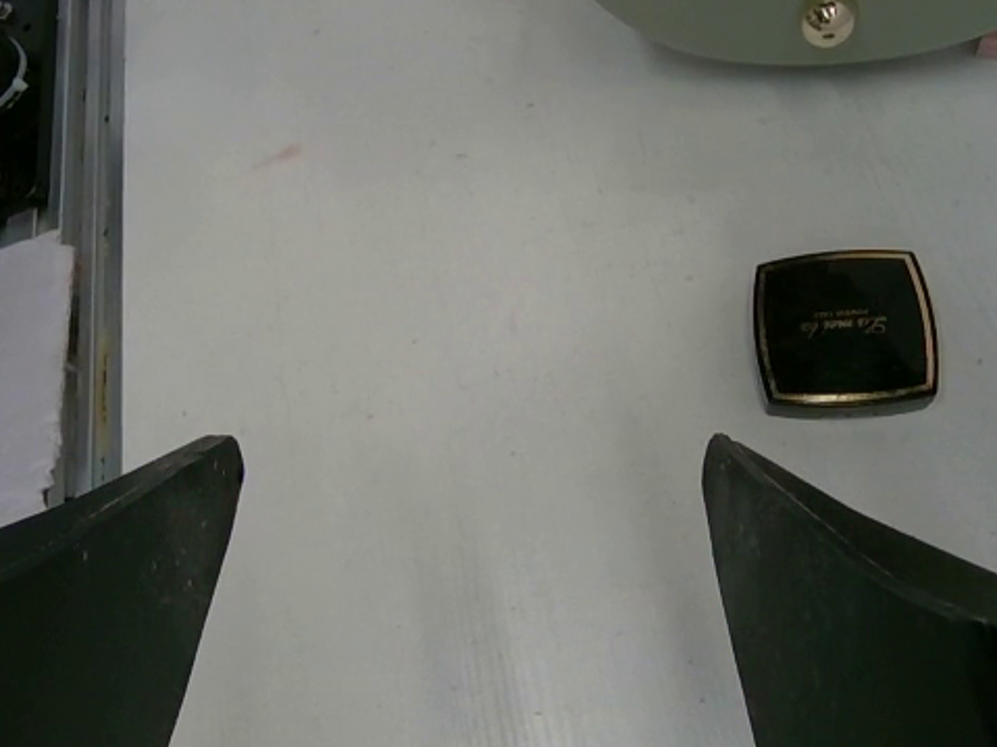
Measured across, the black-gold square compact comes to 66mm.
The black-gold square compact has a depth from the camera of 320mm.
